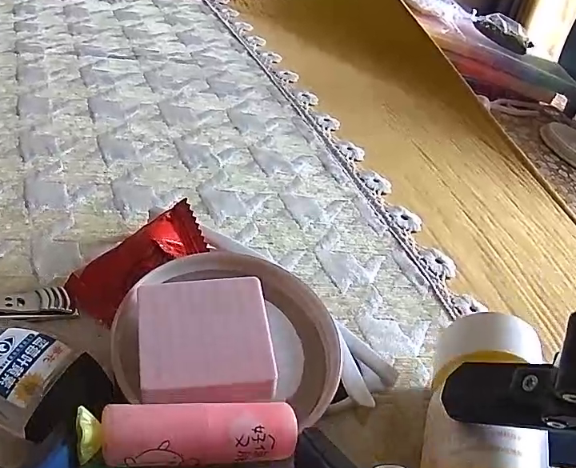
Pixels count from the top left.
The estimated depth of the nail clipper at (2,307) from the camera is 7.8 inches.
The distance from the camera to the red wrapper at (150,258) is 8.4 inches.
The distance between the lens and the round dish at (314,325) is 7.9 inches.
